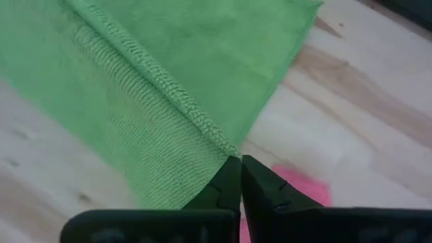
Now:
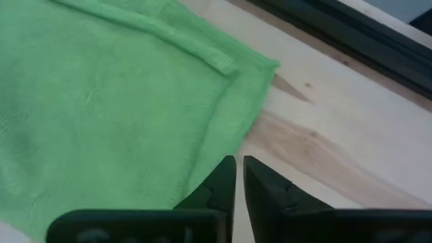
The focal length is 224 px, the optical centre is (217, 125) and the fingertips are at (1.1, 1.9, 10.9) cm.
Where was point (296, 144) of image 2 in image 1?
[330, 71]
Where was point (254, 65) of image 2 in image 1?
[301, 5]
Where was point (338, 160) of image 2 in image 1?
[365, 85]
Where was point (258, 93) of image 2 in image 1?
[301, 29]
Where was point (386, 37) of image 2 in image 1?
out of view
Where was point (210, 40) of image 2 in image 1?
out of view
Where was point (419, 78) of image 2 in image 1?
out of view
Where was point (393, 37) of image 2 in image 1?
out of view
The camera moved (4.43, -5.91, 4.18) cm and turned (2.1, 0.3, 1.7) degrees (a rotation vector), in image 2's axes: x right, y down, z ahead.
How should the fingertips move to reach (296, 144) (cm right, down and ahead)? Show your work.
In image 1: (330, 71)
Lens distortion: small
With the camera's turn undone = (330, 71) rotated by (-2.1, -0.3, -1.7) degrees = (326, 76)
Disparity in y = 76 - 144 = -68 px
Pixels from centre = 76 - 125 = -49 px
Depth = (focal length × move down - pixels from centre × move ahead) / disparity = (224 × (-5.91) - (-49) × 4.18) / (-68) = (-1323.84 - (-204.82)) / (-68) = -1119.02 / (-68) = 16.5 cm
Right of the camera = (x - centre x) × depth / focal length = (296 - 217) × 16.5 / 224 = 5.8 cm
Down from the camera = (y - centre y) × depth / focal length = (144 - 125) × 16.5 / 224 = 1.4 cm
Offset = (right, down, depth) - fingertips = (5.8, 1.4, 16.5) - (1.1, 1.9, 10.9) = (4.7, -0.5, 5.6) cm
Is that point where the fingertips would close? no
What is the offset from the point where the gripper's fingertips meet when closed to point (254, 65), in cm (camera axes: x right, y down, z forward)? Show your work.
In image 1: (301, 5)
Lens distortion: small
With the camera's turn undone = (301, 5) rotated by (-2.1, -0.3, -1.7) degrees = (295, 13)
Disparity in y = 13 - 65 = -52 px
Pixels from centre = 13 - 125 = -112 px
Depth = (focal length × move down - pixels from centre × move ahead) / disparity = (224 × (-5.91) - (-112) × 4.18) / (-52) = (-1323.84 - (-468.16)) / (-52) = -855.68 / (-52) = 16.5 cm
Right of the camera = (x - centre x) × depth / focal length = (254 - 217) × 16.5 / 224 = 2.7 cm
Down from the camera = (y - centre y) × depth / focal length = (65 - 125) × 16.5 / 224 = -4.4 cm
Offset = (right, down, depth) - fingertips = (2.7, -4.4, 16.5) - (1.1, 1.9, 10.9) = (1.6, -6.3, 5.6) cm
Is that point where the fingertips would close? no
